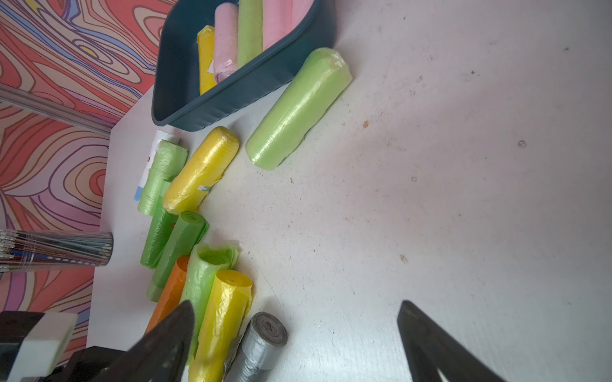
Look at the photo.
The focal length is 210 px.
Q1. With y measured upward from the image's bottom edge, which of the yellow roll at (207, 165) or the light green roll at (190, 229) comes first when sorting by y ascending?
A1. the light green roll

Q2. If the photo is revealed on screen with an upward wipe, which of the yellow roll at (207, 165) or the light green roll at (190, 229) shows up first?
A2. the light green roll

